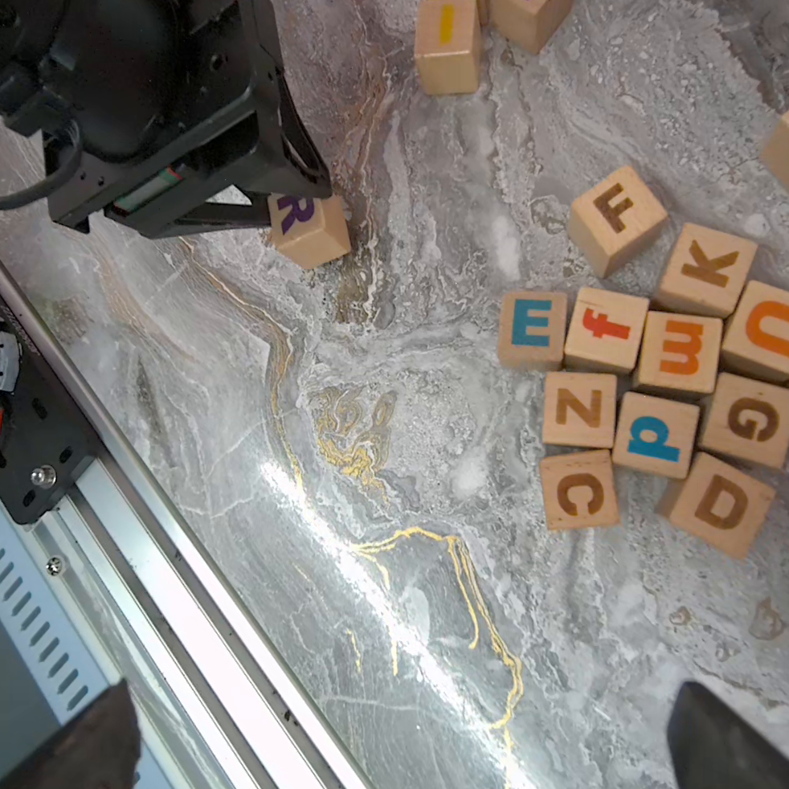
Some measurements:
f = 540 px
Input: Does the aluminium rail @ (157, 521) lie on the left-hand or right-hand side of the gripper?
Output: left
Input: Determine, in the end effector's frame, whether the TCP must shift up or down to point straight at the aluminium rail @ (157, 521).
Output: down
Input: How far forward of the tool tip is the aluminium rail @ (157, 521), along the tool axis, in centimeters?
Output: 19.2 centimetres
